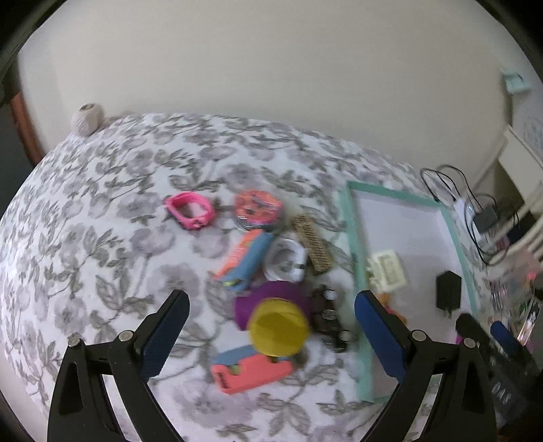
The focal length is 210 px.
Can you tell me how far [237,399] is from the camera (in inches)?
5.98

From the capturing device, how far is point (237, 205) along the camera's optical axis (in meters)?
0.250

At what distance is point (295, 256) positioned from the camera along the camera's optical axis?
0.245m

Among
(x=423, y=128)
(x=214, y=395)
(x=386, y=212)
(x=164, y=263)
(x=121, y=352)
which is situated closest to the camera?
(x=121, y=352)

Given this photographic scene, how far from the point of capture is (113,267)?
207 millimetres

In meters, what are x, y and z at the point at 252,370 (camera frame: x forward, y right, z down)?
(0.156, -0.016, 0.120)

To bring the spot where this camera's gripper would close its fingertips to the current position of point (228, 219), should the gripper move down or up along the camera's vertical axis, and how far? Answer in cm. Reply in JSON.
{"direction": "up", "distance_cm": 5.3}

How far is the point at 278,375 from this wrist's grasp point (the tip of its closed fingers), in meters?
0.094

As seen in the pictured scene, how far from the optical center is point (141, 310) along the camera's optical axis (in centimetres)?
18.7

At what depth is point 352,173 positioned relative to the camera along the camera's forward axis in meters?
0.342

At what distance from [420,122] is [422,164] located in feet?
0.410

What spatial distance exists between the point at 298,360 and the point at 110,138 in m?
0.586

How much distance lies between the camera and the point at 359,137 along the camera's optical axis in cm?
43.7

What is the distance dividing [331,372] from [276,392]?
0.060 meters

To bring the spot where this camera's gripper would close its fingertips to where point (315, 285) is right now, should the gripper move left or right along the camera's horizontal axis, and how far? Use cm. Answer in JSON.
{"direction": "right", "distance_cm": 5.1}

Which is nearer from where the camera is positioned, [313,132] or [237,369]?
[237,369]

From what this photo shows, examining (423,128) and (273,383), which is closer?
(273,383)

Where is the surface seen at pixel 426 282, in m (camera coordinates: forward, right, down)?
(0.237, 0.228, 0.071)

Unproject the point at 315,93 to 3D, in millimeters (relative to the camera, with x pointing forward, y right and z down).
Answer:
(378, 99, -309)

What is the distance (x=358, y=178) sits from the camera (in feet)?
1.108

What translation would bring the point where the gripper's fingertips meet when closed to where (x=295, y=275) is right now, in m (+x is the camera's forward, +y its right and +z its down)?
(0.072, 0.025, 0.006)

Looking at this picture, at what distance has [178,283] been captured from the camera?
8.30 inches

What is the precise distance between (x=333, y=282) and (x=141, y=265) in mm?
231

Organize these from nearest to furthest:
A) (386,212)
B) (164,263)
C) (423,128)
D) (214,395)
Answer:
1. (214,395)
2. (164,263)
3. (386,212)
4. (423,128)

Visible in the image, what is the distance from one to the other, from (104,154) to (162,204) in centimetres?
25.8

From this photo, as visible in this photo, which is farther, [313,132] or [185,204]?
[313,132]

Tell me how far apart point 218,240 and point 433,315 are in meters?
0.312
